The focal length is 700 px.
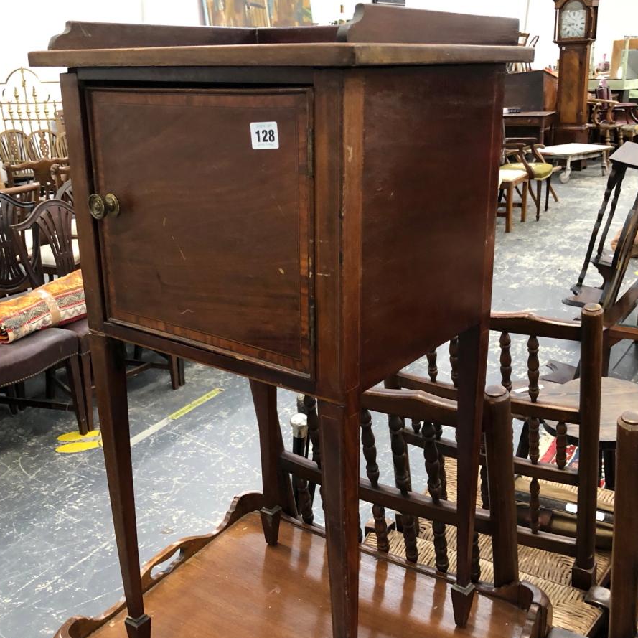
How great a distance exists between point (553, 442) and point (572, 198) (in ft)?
17.3

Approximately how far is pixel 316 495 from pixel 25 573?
0.93 m

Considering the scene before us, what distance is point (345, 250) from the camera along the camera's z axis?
69 centimetres

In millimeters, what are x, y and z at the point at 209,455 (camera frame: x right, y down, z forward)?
(-409, 508, 2592)

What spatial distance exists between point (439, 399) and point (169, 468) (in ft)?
5.45

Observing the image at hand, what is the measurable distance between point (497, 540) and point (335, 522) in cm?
42

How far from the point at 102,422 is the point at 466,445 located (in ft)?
1.78

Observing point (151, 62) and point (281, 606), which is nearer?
point (151, 62)

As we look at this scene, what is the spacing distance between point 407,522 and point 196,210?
0.67m

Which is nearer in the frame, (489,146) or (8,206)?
(489,146)

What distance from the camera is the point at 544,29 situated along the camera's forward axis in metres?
12.7

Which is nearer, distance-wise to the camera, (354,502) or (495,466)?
(354,502)

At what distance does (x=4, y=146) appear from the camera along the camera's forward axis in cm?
628

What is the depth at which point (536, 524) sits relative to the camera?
1.39m

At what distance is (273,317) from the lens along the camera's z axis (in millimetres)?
776

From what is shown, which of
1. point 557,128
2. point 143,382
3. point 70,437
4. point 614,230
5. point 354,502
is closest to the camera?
point 354,502

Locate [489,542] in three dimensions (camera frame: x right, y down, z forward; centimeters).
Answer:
(39, 52, 160)

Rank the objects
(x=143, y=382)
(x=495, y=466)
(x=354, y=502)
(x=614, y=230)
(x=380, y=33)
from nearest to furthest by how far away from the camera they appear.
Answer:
(x=380, y=33) < (x=354, y=502) < (x=495, y=466) < (x=143, y=382) < (x=614, y=230)

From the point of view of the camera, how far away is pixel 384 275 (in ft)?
2.49

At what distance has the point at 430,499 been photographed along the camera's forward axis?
112cm

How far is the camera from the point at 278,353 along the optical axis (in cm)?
79

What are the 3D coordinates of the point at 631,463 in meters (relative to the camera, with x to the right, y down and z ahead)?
(0.38, 0.18, 0.84)

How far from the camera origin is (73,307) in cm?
280
